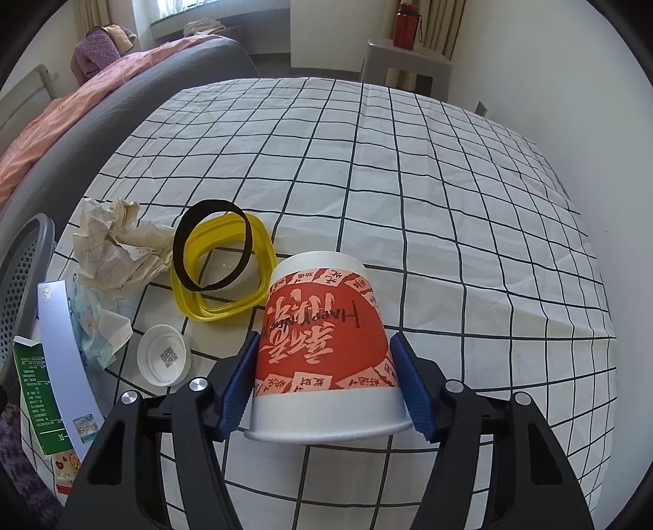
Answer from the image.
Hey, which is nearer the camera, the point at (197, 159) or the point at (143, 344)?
the point at (143, 344)
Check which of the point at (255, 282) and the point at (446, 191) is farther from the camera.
It's the point at (446, 191).
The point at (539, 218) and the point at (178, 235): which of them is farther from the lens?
The point at (539, 218) is deeper.
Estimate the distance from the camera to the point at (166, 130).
Around 254mm.
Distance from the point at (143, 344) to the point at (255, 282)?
Close to 91mm.
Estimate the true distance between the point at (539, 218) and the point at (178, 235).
Somewhere around 353mm.
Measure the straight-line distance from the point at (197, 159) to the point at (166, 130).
Looks like 117mm.
